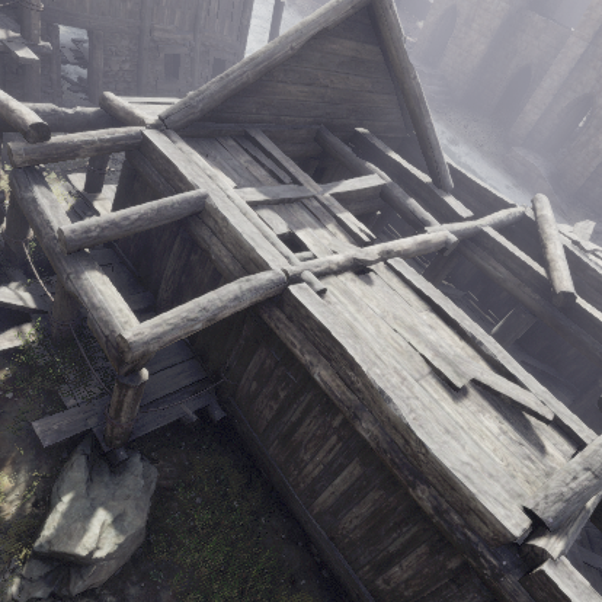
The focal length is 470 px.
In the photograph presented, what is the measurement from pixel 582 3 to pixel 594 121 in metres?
18.6

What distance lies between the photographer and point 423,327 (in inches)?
300

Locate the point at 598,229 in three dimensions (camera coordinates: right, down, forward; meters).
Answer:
(17.66, -4.12, 28.56)

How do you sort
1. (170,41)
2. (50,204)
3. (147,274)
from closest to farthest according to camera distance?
1. (50,204)
2. (147,274)
3. (170,41)

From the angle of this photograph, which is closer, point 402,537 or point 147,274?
point 402,537

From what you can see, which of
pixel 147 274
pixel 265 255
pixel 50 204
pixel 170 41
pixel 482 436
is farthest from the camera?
pixel 170 41

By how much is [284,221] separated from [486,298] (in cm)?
850

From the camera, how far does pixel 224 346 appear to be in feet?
27.6

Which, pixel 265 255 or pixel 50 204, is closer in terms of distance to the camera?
pixel 265 255

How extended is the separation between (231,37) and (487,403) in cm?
1833

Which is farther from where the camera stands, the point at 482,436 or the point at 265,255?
the point at 265,255

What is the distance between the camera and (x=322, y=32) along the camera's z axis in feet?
33.9

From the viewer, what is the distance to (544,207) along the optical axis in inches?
503

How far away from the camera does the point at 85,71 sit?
70.5ft

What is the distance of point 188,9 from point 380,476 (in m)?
17.6

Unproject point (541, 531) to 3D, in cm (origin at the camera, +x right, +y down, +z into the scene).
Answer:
(282, 272, 529)

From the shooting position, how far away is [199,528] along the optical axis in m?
6.75

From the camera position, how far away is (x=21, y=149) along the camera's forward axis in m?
7.86

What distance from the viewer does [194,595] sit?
6507 millimetres

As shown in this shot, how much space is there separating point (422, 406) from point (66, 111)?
9.64 metres

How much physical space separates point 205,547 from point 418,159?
41.2 ft

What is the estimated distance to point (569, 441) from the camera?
679 cm

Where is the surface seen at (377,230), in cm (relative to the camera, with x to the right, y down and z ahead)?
(218, -196, 1369)
